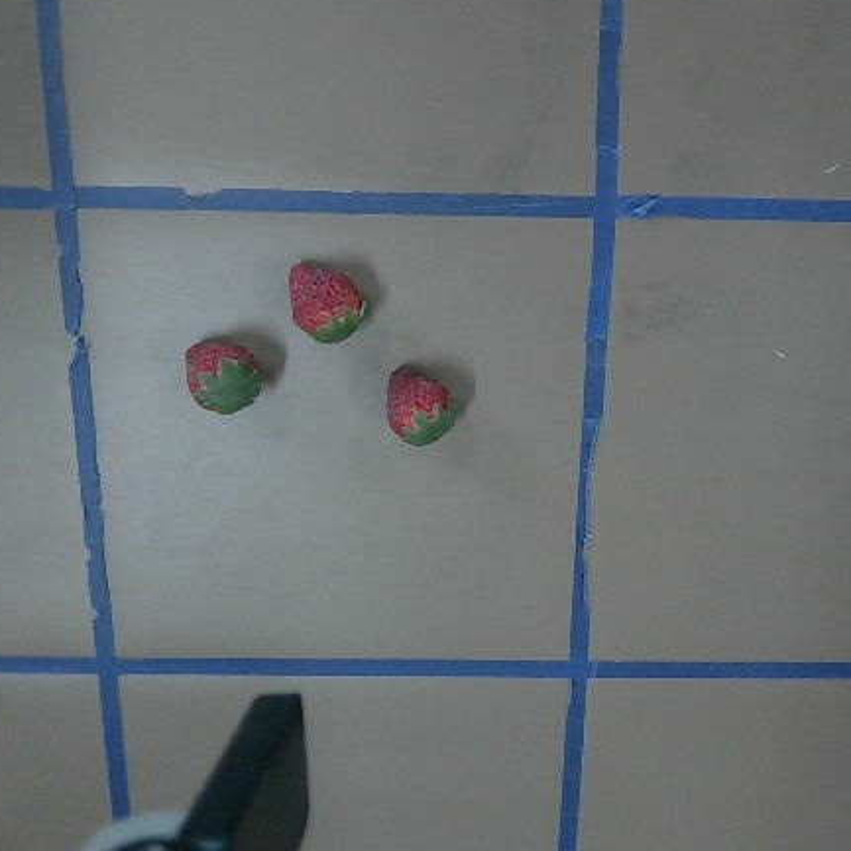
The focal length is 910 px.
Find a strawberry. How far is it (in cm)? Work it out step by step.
Location: (223, 370)
Endpoints: (187, 377), (260, 377)
Size in the image = 260 - 187 = 73 px
Physical size ~ 3.1 cm
Depth = focal length * physical size / size in the image = 910 * 3.1 / 73 = 38.6 cm
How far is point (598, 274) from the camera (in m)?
0.422
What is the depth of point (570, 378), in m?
0.435
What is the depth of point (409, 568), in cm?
45.8
